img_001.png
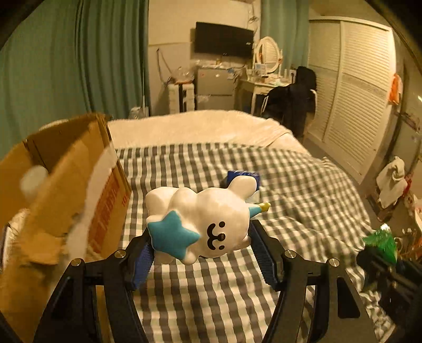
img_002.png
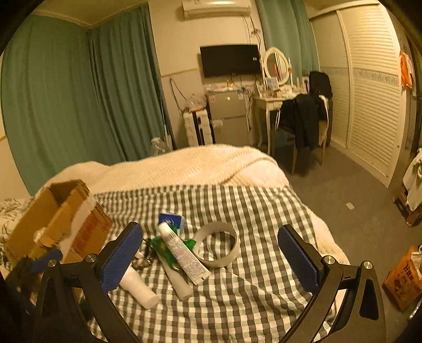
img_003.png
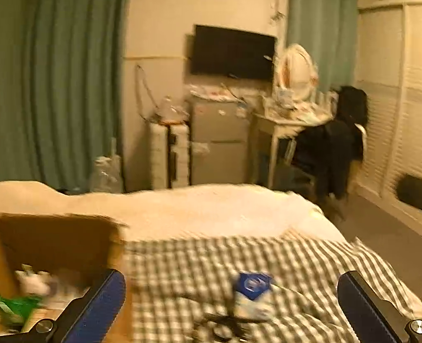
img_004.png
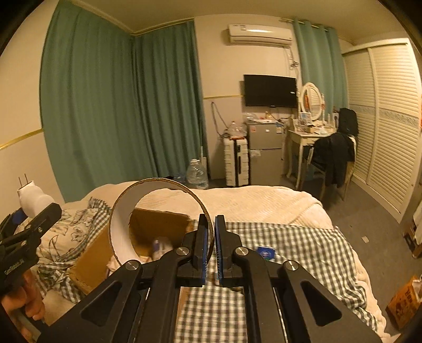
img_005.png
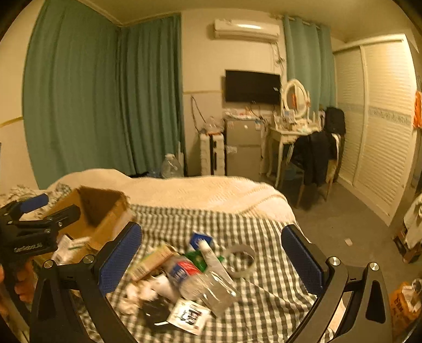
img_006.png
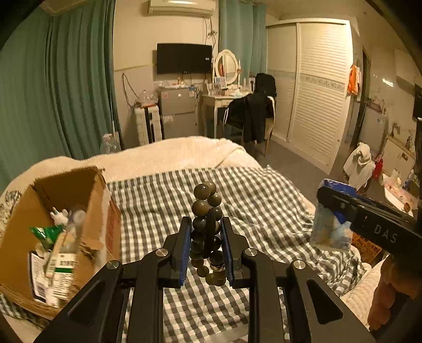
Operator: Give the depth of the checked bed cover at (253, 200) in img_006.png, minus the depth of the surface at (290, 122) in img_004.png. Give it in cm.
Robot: -151.1 centimeters.
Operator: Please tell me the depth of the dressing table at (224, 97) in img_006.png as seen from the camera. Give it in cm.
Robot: 173.1 centimeters.
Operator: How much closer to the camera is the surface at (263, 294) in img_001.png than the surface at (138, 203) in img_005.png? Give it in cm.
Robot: 41.8 centimeters.
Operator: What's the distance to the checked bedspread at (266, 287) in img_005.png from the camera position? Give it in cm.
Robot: 27.8 centimeters.
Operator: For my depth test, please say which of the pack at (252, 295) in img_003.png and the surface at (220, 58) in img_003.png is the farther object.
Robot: The surface at (220, 58) in img_003.png.
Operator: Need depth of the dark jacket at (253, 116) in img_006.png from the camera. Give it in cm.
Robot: 137.5 centimeters.
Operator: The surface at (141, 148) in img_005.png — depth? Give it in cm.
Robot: 231.6 centimeters.
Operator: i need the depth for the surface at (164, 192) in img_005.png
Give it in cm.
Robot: 64.0 centimeters.
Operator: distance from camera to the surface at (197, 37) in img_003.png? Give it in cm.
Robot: 189.6 centimeters.
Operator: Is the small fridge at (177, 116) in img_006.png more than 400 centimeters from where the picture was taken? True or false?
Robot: False.
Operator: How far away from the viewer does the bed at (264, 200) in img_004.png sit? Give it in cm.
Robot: 61.6 centimeters.
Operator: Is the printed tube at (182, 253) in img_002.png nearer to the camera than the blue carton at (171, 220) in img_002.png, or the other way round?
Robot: The printed tube.
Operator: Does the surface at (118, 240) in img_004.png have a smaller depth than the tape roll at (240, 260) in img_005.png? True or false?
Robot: True.
